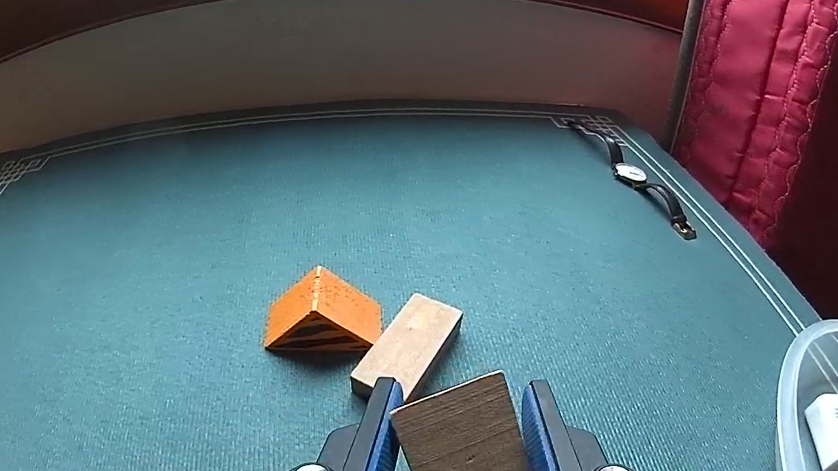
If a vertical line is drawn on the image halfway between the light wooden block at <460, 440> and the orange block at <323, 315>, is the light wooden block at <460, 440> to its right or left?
right

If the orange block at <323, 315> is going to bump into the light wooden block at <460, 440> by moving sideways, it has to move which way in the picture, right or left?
right

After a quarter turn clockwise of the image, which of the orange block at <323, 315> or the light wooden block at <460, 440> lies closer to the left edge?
the light wooden block

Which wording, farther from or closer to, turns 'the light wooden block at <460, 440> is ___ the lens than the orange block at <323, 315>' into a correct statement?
closer to

